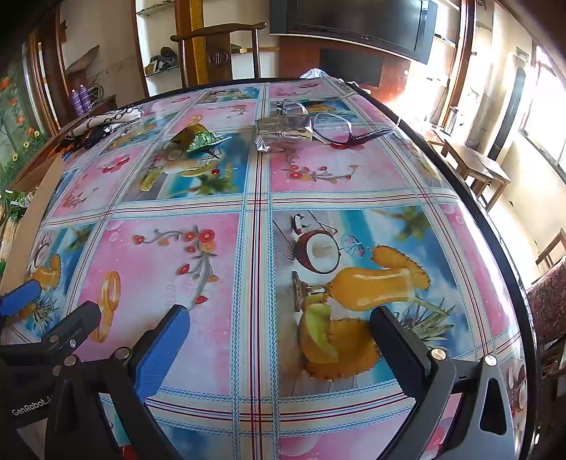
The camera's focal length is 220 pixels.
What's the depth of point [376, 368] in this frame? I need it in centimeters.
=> 9.4
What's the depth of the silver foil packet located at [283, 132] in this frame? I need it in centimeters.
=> 19.2
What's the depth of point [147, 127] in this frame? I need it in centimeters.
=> 29.3
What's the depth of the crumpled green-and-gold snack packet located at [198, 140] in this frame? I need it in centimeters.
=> 20.1
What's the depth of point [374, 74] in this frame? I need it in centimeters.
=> 117.7
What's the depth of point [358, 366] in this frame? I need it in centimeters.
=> 9.6
